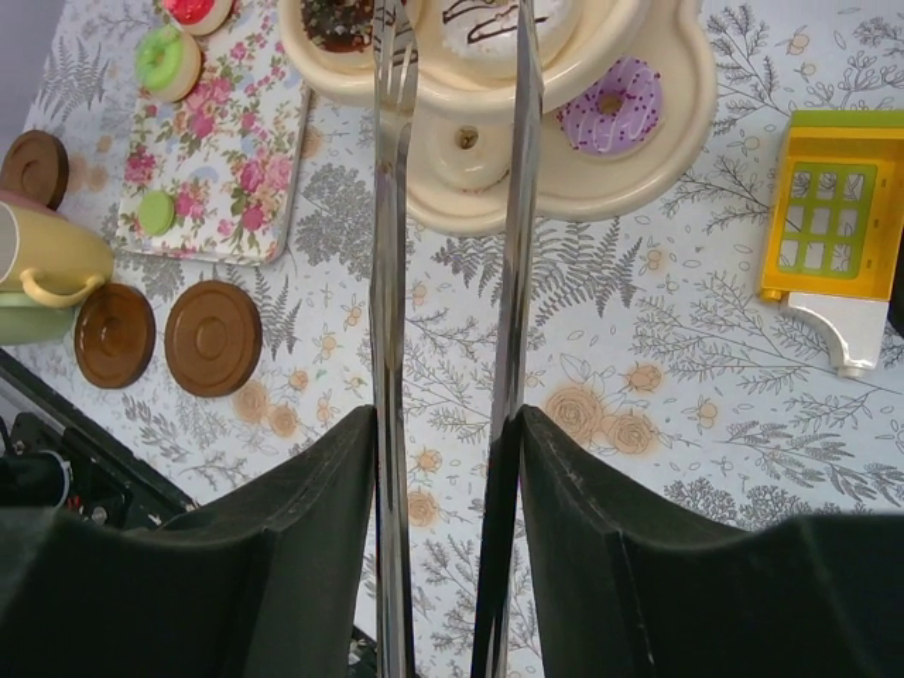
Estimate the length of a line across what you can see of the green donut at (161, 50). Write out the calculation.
Real size ≈ 5.9 cm
Edge pixels: (160, 28), (160, 89)
Size in the image = 89 − 28 = 61 px
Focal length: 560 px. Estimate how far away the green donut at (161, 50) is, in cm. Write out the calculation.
Distance from the camera = focal length × real size ÷ size in the image = 560 × 5.9 ÷ 61 = 54.2 cm
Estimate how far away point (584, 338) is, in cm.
39.4
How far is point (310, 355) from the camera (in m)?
0.483
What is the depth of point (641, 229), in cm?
38.4
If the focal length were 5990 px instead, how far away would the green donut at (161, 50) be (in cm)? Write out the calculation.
Distance from the camera = focal length × real size ÷ size in the image = 5990 × 5.9 ÷ 61 = 579.4 cm
